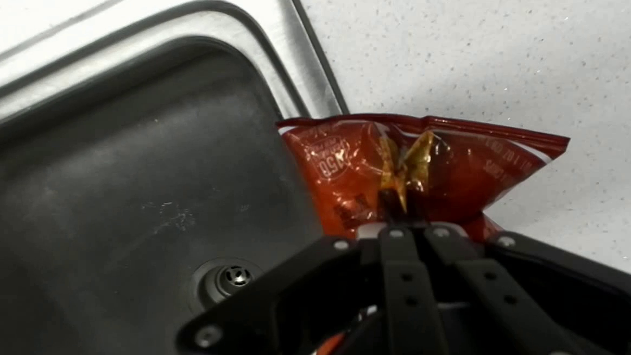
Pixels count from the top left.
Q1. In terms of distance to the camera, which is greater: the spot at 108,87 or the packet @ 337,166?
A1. the spot at 108,87

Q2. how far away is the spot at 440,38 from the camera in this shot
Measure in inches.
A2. 12.0 in

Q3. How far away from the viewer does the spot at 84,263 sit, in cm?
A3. 48.2 cm

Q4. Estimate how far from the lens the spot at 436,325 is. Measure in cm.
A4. 7.9 cm

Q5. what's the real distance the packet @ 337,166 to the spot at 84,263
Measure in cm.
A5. 43.8 cm

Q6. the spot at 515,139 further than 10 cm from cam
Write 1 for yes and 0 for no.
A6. 1

